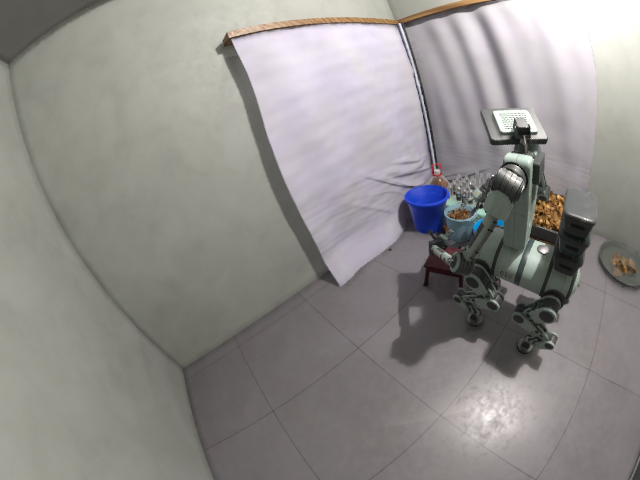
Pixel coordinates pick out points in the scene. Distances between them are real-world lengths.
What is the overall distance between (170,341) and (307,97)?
186.1cm

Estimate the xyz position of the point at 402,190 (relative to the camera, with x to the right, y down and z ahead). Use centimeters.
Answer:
(72.8, -43.7, 203.3)

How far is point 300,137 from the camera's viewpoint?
138.8 cm

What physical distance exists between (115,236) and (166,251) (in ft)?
1.096

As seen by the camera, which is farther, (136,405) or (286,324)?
(286,324)

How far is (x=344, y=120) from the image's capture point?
154.0 centimetres

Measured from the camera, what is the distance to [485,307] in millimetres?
942

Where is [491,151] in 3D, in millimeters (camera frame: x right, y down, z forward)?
(1440, -743, 1594)

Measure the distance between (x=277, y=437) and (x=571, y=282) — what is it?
150.2 cm

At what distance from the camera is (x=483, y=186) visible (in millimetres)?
1186

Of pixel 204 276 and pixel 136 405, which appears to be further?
pixel 204 276

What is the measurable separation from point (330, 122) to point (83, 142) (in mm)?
1528

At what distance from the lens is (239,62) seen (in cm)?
111.8

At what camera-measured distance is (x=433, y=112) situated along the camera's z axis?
1.859 metres

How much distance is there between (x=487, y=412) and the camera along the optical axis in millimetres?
702

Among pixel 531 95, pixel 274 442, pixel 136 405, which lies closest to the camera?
pixel 136 405

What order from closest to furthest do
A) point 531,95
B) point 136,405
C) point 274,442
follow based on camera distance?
1. point 136,405
2. point 274,442
3. point 531,95

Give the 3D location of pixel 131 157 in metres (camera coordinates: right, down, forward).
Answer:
(-1.012, -0.443, 0.978)

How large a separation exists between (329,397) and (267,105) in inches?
63.48

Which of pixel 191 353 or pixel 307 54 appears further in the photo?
pixel 191 353

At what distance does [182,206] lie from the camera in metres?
1.224

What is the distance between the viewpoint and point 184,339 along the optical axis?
4.693 feet

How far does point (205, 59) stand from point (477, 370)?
2.191 metres
